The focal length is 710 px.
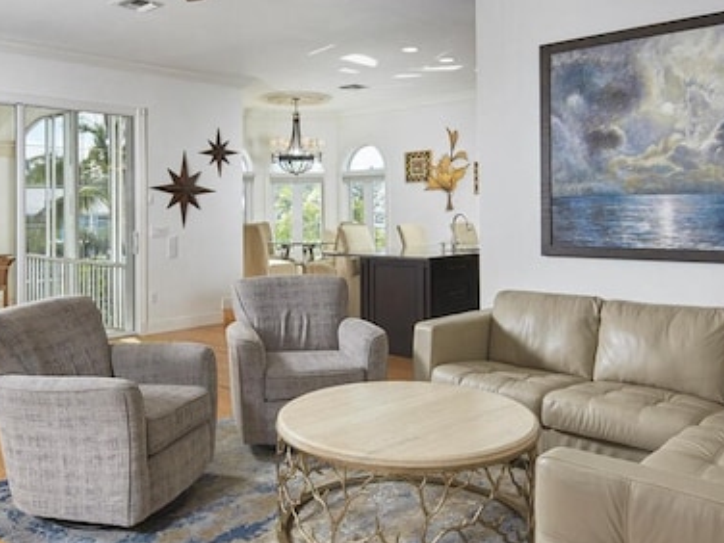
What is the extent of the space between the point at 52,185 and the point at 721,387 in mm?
5774

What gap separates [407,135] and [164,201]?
408 cm

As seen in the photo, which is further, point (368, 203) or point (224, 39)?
point (368, 203)

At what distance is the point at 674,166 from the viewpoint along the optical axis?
3.64m

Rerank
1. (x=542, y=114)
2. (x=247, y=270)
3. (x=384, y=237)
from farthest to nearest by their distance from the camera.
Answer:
(x=384, y=237) → (x=247, y=270) → (x=542, y=114)

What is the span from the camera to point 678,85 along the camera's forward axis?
3612 millimetres

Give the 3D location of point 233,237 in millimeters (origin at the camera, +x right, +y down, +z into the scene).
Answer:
(-1455, -383, 8051)

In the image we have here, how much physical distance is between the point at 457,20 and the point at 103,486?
440 centimetres

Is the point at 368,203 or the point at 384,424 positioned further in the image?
the point at 368,203

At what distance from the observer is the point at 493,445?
7.39 ft

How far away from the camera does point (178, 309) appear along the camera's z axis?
24.7 ft

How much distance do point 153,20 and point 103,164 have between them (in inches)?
77.3

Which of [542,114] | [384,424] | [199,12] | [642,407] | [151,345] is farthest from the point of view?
[199,12]

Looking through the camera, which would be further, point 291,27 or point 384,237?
point 384,237

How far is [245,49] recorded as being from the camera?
6.43 m

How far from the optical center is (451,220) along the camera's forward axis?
9.62 m

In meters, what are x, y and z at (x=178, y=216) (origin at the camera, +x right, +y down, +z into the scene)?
(-1.94, -0.58, 7.47)

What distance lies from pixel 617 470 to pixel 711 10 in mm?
2795

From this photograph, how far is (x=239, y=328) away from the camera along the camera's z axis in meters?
3.74

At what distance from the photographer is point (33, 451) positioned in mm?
2692

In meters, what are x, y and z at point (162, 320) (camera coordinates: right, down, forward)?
(-2.08, 0.51, 7.37)

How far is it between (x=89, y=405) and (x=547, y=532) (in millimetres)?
1697

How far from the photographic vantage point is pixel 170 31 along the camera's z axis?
5805 mm
